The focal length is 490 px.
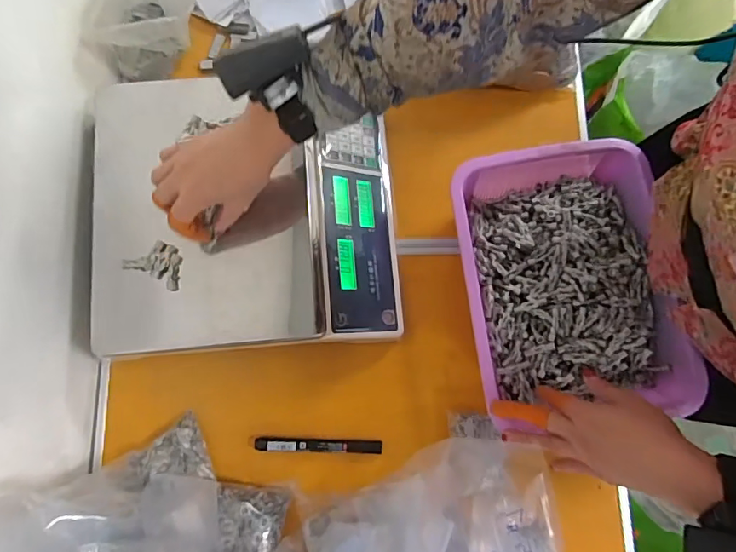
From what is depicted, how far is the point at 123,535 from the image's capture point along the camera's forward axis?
0.45 metres

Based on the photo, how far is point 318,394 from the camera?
0.58 m

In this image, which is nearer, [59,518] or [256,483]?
[59,518]

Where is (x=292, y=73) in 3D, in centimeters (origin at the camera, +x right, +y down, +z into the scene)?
(-5.6, -15.1, 36.4)

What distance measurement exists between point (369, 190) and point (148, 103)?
25.6 cm

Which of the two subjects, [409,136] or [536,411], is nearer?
[536,411]

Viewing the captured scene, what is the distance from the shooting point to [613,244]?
0.54 meters

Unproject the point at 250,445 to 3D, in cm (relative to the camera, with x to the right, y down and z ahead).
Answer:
(-13.3, 19.3, 55.4)

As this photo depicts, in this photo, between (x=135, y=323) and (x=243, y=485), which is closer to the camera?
(x=135, y=323)

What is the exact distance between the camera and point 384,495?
49.7 cm

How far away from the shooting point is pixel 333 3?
0.67 metres

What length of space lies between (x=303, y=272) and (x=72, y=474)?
1.064 ft

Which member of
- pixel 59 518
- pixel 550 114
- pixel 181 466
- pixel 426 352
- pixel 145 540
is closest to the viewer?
pixel 59 518

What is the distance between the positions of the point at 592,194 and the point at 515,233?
0.10 meters

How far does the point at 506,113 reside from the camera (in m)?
0.64

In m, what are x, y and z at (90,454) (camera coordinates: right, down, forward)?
(-0.304, 0.196, 0.535)

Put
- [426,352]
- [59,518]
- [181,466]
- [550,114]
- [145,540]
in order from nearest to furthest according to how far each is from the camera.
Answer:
[59,518], [145,540], [181,466], [426,352], [550,114]

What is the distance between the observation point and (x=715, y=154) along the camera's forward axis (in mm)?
267

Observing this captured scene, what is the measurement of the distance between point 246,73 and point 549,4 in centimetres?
21.3

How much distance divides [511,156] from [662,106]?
0.50 m

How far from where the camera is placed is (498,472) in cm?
53.9

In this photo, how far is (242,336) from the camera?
0.48 metres

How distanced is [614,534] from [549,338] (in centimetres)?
24.0
